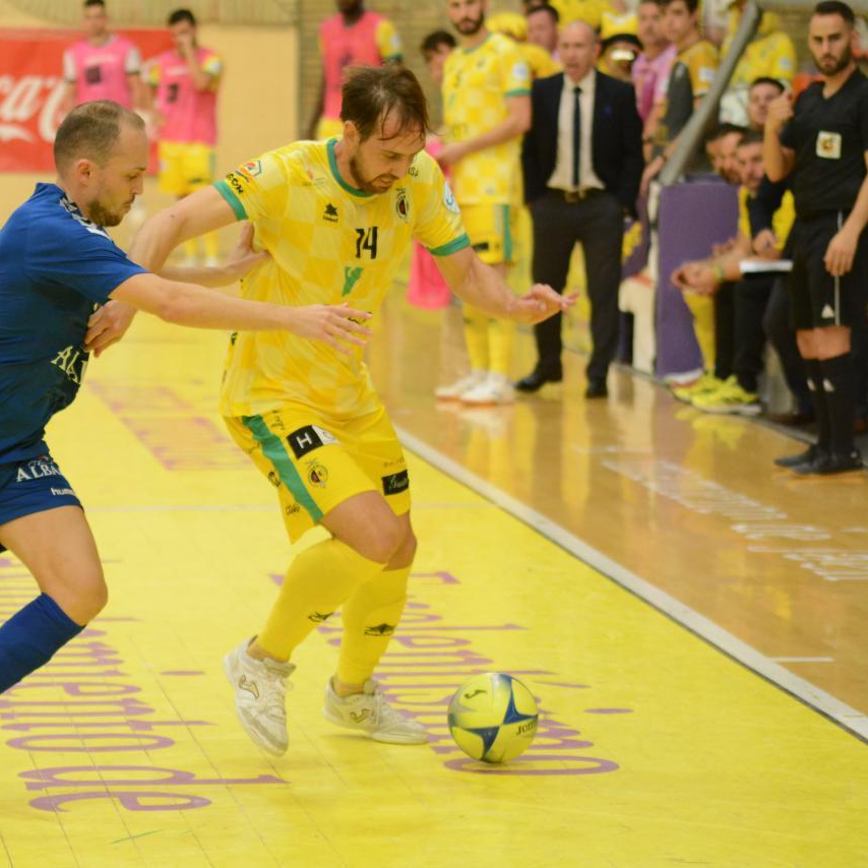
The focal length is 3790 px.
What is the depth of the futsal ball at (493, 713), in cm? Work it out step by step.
Edge pixels: (446, 718), (539, 718)
Real span ≈ 27.7 cm
Span in the image = 539 − 446 = 93 px
Distance = focal length × real span / span in the image = 3790 × 27.7 / 93 = 1128.8 cm
